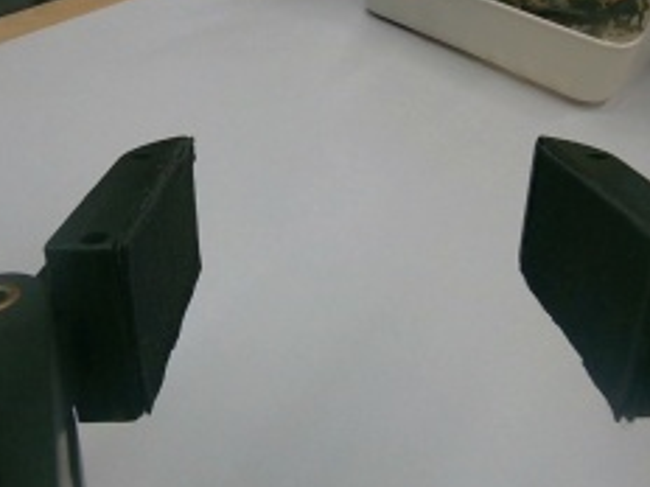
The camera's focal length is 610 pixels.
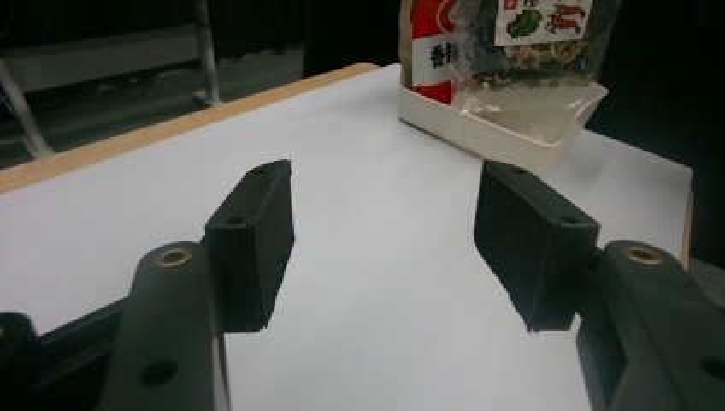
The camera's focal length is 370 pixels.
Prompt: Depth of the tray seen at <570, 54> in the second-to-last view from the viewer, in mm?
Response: The tray seen at <570, 54> in the second-to-last view sits about 397 millimeters away.

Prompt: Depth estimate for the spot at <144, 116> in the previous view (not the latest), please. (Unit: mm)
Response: The spot at <144, 116> in the previous view (not the latest) sits about 371 millimeters away.

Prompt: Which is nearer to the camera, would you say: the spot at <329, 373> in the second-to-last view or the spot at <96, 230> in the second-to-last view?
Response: The spot at <96, 230> in the second-to-last view is closer to the camera.

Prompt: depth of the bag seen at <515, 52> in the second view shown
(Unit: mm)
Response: Close to 436 millimeters.

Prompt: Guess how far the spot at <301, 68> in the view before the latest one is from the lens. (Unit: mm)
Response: I'd say 427 millimeters.

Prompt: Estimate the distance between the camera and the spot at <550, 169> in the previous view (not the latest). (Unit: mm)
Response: Approximately 100 millimeters.

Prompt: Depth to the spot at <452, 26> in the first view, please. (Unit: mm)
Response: I'd estimate 446 millimeters.

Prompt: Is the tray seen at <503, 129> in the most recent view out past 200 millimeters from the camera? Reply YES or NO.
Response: YES.

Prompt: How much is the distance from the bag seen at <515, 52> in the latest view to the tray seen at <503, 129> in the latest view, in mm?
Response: Close to 97 millimeters.

